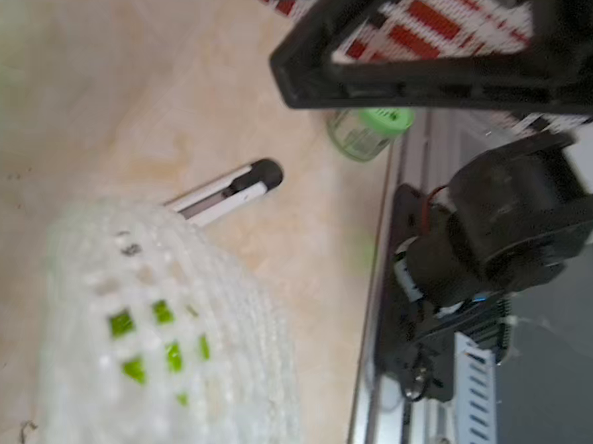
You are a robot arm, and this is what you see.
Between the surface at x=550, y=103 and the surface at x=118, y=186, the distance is 0.28m.
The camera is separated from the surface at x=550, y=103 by 0.12m.
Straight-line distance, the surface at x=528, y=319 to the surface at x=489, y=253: 0.21m.
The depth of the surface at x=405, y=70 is 0.12m.
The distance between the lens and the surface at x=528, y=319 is 0.49m.
